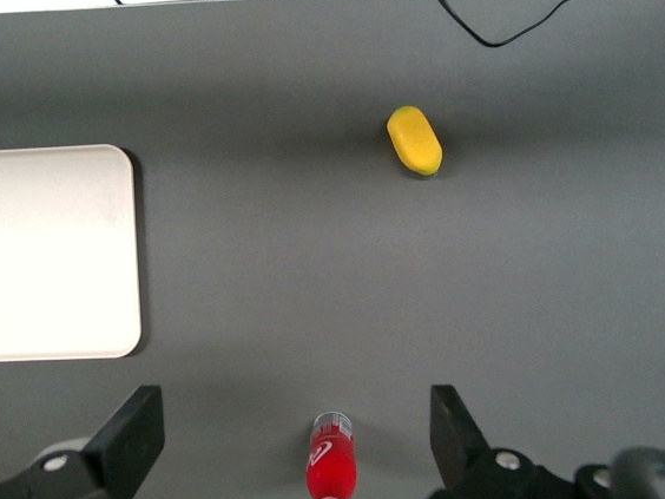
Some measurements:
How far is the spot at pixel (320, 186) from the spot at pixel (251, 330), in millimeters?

199 millimeters.

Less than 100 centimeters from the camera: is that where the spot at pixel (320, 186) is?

Yes.

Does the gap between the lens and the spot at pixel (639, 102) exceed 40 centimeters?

Yes.

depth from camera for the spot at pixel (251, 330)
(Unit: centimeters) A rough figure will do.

57 centimeters.

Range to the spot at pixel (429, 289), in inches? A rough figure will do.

22 inches.

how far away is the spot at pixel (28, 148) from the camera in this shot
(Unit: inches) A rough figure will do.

22 inches.

